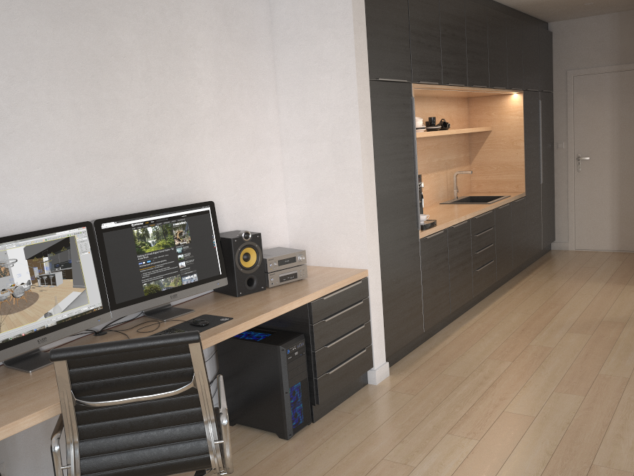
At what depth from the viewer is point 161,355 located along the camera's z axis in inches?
82.6

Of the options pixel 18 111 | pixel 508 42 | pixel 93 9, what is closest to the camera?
pixel 18 111

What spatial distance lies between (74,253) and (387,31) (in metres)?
2.39

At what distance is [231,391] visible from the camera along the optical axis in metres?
3.56

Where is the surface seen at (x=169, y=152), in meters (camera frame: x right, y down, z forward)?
(-0.77, -0.45, 3.36)

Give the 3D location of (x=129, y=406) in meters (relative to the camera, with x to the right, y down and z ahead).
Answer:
(-0.63, 0.57, 2.16)

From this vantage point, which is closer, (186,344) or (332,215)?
(186,344)

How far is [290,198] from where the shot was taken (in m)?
4.16

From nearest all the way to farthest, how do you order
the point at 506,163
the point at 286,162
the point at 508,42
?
the point at 286,162 < the point at 508,42 < the point at 506,163

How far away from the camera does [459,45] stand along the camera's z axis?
504cm

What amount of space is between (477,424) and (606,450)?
2.12 ft

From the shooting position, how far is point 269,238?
407 cm

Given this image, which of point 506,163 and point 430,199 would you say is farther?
point 506,163

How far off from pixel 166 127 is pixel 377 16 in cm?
153

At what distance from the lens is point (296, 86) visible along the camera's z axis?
398 cm

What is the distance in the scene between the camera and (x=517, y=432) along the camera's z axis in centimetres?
326

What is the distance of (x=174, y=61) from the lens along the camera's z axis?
11.0ft

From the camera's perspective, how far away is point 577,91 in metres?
7.29

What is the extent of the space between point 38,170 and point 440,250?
119 inches

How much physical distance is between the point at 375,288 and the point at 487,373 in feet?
3.03

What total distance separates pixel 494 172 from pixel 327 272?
3506 mm

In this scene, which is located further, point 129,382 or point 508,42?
point 508,42

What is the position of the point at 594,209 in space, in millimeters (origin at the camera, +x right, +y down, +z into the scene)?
(3281, -338, 7408)
